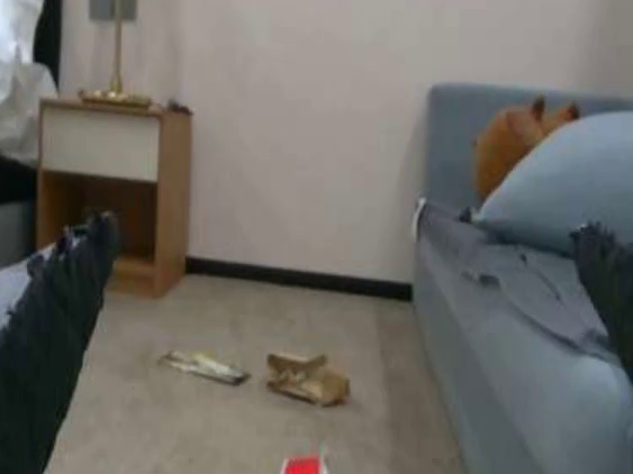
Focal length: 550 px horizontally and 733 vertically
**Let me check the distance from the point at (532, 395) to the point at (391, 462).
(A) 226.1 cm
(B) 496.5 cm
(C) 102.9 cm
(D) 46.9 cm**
D

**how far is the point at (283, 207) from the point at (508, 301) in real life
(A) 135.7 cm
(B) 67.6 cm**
A

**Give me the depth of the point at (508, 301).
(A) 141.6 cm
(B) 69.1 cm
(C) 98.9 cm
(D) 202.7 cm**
B

